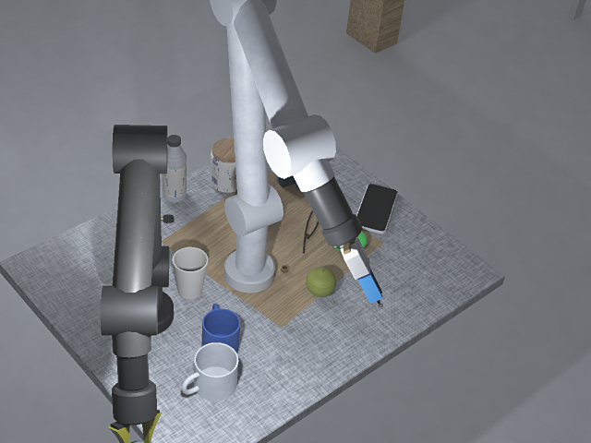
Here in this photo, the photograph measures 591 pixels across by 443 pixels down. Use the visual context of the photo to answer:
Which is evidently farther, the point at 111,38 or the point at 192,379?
the point at 111,38

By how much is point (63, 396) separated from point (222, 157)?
3.348ft

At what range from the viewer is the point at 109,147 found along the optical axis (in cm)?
373.8

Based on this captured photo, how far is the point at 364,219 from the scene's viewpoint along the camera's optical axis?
92.38 inches

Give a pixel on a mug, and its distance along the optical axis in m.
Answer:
(221, 327), 2.048 m

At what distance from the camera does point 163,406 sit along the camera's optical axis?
1924 millimetres

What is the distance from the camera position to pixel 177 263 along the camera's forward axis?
211.2cm

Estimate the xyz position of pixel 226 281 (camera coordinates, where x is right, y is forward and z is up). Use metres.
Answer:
(-0.150, 2.168, -0.130)

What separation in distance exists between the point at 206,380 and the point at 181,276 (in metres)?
0.264

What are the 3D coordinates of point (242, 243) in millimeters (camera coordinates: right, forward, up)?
(-112, 2090, -46)

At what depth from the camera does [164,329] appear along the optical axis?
80.83 inches

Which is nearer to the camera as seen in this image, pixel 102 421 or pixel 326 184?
pixel 326 184

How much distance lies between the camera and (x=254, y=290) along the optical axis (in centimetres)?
214.8

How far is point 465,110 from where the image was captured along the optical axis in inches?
161.21

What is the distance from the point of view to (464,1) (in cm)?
473.1

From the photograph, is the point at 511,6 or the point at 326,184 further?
the point at 511,6

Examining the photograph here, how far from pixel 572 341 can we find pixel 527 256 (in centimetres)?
39.2

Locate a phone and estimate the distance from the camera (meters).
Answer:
[377,208], 2.379 meters

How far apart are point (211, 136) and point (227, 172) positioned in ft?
5.005
